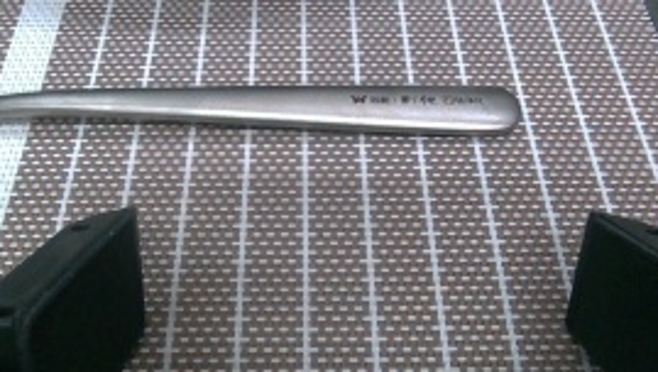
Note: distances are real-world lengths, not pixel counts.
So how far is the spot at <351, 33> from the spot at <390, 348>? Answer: around 8.2 centimetres
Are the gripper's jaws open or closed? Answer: The gripper's jaws are open.
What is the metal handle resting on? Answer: The metal handle is resting on a woven surface with pale stripes.
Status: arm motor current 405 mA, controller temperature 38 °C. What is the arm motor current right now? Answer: The arm motor current is 405 mA.
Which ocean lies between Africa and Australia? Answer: The Indian Ocean lies between Africa and Australia.
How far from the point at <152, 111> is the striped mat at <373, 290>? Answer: around 6.4 centimetres
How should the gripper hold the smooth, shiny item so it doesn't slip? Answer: Firmly, across its flat sides.
